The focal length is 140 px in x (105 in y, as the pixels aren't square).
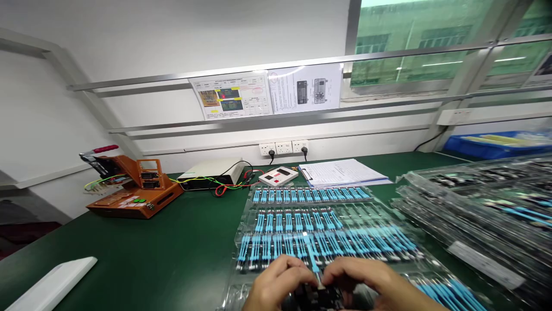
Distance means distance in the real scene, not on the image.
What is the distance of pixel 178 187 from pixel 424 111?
4.034 ft

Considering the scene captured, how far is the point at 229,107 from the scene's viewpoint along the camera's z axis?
0.574 meters

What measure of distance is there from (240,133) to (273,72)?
1.277 ft

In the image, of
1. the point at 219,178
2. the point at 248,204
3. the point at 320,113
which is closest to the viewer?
the point at 248,204

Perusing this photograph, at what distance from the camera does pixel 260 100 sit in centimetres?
55.6

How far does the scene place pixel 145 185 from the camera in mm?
513

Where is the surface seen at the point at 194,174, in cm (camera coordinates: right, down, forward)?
(-32.6, 9.8, 55.0)

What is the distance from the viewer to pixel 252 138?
74.8 centimetres

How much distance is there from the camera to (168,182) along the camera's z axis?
0.516 meters

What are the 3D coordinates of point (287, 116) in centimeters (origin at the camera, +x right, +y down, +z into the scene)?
(6.8, -26.7, 67.1)

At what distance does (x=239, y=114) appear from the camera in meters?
0.587

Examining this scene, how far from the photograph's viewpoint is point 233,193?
21.38 inches

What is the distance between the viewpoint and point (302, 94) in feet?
1.800

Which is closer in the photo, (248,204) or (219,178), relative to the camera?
(248,204)

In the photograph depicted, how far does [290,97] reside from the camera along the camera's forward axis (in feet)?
1.810

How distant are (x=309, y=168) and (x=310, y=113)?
1.173ft

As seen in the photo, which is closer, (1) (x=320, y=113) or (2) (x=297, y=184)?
(2) (x=297, y=184)

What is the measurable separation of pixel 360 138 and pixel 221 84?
807mm

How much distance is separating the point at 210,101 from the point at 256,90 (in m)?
0.200

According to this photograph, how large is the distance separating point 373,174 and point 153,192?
871 mm

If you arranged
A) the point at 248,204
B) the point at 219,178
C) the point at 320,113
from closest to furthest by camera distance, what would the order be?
the point at 248,204
the point at 219,178
the point at 320,113

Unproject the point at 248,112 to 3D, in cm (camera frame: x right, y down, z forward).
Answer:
(-11.2, -25.2, 58.8)

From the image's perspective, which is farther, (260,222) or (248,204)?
(248,204)
